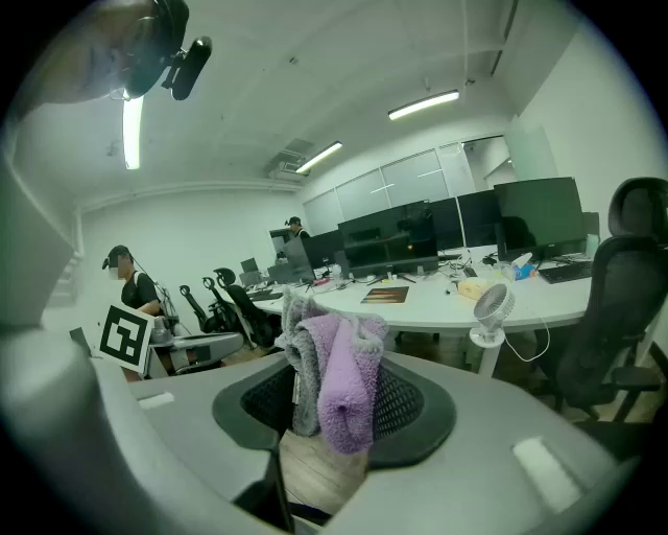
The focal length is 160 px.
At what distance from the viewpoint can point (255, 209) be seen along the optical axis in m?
3.451

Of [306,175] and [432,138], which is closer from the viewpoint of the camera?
[432,138]

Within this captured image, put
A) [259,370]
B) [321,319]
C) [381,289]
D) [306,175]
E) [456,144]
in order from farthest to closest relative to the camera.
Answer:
1. [306,175]
2. [456,144]
3. [381,289]
4. [321,319]
5. [259,370]

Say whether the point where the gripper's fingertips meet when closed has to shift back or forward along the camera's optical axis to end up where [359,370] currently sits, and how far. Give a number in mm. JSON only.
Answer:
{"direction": "back", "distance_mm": 30}

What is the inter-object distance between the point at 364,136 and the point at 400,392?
424.2cm

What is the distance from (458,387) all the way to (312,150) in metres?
4.765

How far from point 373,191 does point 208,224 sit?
3.588 metres

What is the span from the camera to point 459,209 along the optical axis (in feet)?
3.009

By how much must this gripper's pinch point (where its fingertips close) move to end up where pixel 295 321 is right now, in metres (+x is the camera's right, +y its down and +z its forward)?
(-0.017, -0.021, -0.012)

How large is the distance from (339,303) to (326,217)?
3.655 m

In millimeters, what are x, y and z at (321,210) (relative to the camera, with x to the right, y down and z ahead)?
(-330, -1651, 4186)

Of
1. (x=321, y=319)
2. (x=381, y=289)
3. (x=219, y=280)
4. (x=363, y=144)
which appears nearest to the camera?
(x=321, y=319)

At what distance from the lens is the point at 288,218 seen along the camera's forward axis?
421.7cm

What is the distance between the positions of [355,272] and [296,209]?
12.700 feet

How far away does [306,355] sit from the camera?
0.080m

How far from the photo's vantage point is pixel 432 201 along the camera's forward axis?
107.68 inches

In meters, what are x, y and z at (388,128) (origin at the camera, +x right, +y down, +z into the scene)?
(1.166, -3.029, 2.585)

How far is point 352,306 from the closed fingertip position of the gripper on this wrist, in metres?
0.757

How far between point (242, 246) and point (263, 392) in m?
3.734

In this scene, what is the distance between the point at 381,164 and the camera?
2988 millimetres

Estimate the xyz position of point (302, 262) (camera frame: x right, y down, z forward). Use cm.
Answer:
(-27.5, -6.6, 134.9)

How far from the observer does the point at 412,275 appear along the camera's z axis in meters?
1.034

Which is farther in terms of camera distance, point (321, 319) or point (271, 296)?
point (271, 296)

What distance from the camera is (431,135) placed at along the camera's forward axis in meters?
2.242

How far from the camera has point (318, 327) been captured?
87 mm

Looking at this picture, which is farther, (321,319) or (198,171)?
(198,171)

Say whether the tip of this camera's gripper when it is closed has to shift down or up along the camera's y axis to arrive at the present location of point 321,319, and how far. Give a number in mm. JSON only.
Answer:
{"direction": "up", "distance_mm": 23}
